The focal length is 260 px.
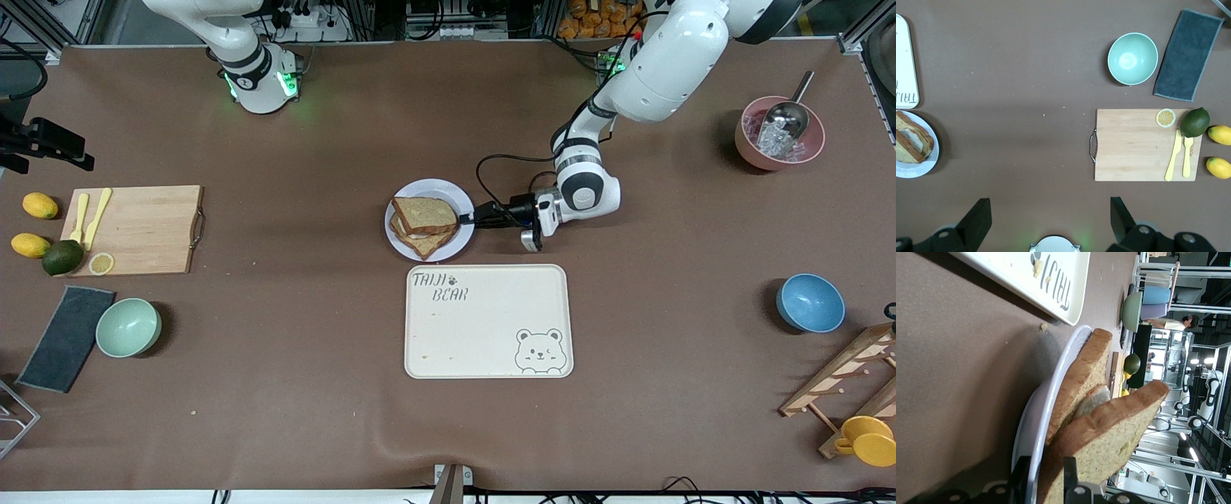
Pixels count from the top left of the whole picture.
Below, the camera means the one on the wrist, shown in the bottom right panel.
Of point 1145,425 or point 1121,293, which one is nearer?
point 1145,425

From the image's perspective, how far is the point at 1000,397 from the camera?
162 millimetres

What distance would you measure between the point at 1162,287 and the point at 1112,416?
1045mm

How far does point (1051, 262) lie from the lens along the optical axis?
20.8 centimetres

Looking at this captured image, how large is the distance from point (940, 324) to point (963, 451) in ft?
0.218

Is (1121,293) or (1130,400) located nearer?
(1130,400)

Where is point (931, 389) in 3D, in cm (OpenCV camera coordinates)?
(-5.5, 0.5, 10.6)

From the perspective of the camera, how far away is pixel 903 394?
0.093 metres

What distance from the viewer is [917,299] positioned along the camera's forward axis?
0.095m

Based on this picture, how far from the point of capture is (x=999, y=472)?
173 mm

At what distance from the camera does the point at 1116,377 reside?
846 millimetres

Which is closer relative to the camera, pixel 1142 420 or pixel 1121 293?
pixel 1142 420

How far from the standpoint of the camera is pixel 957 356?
0.391 ft

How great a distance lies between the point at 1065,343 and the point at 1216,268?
1.208 meters

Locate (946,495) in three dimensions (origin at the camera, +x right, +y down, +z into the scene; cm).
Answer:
(-5.1, 5.1, 10.9)

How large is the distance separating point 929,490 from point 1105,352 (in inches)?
6.43

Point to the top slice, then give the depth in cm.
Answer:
(1114, 434), 19.6 cm

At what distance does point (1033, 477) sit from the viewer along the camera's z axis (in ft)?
0.426
